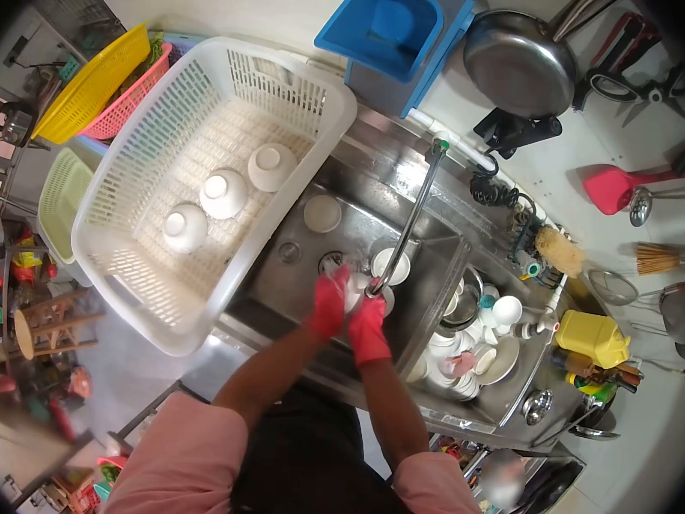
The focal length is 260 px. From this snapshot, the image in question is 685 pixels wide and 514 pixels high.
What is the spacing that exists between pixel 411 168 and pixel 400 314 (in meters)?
0.40

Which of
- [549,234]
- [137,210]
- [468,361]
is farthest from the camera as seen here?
[468,361]

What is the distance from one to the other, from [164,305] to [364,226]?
2.091 ft

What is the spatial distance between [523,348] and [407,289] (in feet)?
1.68

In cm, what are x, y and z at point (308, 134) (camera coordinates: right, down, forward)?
(-7.6, -28.0, 55.0)

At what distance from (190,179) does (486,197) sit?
0.64 meters

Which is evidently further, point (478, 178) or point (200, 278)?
point (200, 278)

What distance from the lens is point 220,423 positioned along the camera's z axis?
0.769 feet

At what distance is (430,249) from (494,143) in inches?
20.34

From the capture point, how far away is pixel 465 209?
2.040 feet

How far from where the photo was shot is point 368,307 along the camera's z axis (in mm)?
511

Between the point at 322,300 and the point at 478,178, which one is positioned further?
the point at 322,300

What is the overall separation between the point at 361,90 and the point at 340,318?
1.449 feet

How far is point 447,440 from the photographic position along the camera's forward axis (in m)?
1.14

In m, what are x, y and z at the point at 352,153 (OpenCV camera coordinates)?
(0.028, -0.282, 0.679)

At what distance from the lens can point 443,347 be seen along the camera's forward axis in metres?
0.81

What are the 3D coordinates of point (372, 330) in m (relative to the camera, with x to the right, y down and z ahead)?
(0.056, 0.138, 0.477)

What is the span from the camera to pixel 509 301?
0.75 meters

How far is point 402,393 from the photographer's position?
405 millimetres

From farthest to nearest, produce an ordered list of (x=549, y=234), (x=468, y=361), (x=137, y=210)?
(x=468, y=361), (x=137, y=210), (x=549, y=234)

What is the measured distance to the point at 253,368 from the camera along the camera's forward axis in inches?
13.99

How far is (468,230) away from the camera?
64.0 cm

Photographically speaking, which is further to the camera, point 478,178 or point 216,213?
point 216,213
